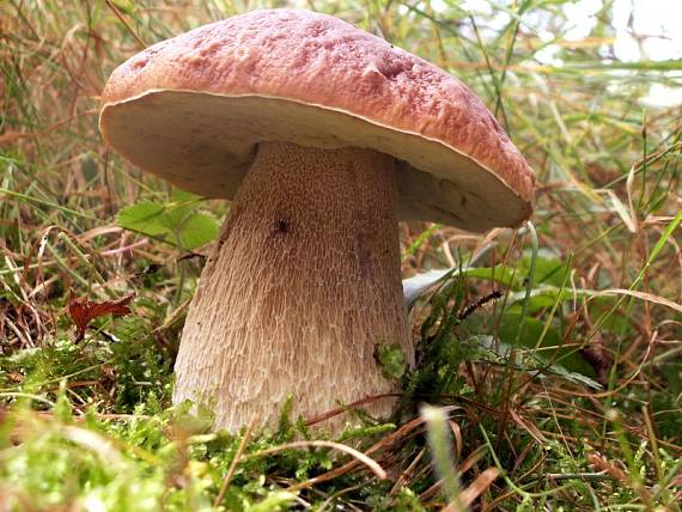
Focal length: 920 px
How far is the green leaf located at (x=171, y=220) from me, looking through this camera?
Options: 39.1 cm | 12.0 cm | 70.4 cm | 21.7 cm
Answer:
39.1 cm
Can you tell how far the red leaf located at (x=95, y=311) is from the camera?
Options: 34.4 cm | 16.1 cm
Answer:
34.4 cm
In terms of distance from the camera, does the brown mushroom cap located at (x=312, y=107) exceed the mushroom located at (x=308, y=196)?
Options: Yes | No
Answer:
No
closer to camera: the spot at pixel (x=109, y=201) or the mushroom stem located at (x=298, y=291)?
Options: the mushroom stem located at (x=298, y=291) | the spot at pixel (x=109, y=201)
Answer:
the mushroom stem located at (x=298, y=291)
